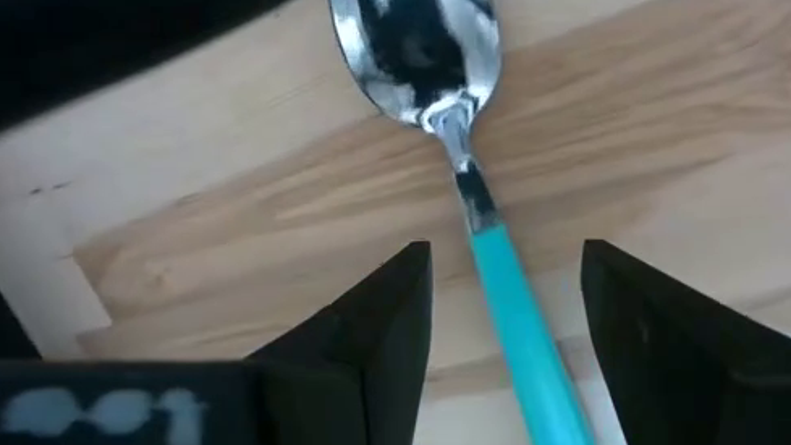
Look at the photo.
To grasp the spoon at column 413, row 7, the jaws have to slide left.
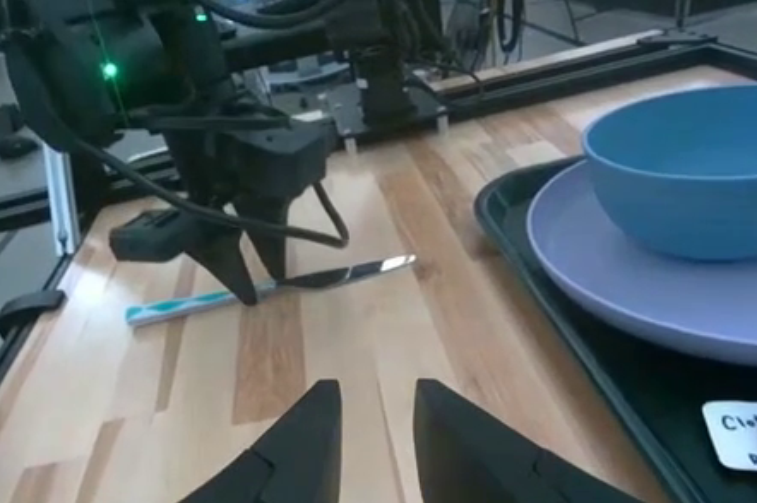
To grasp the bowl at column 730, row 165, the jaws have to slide right.
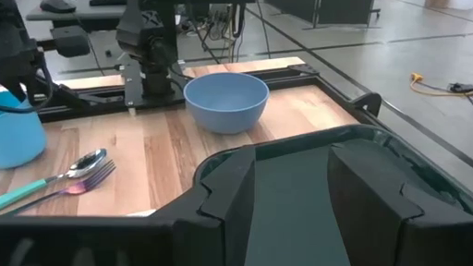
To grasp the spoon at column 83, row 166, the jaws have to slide left.
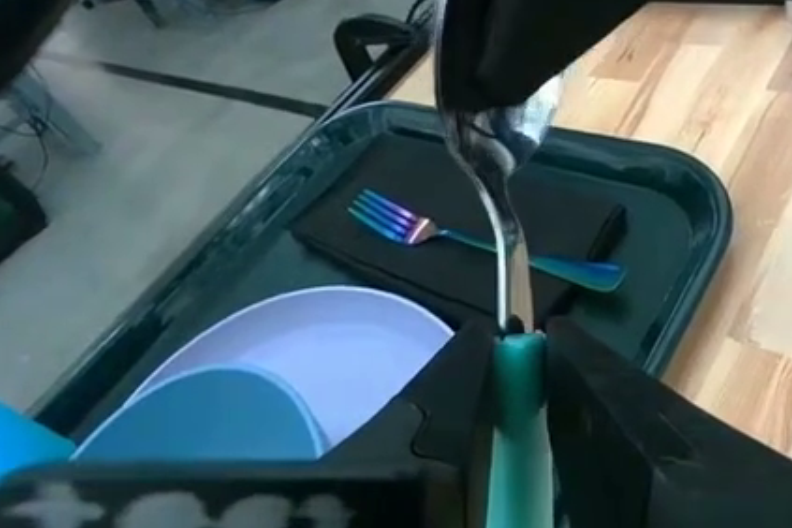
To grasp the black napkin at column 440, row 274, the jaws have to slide left.
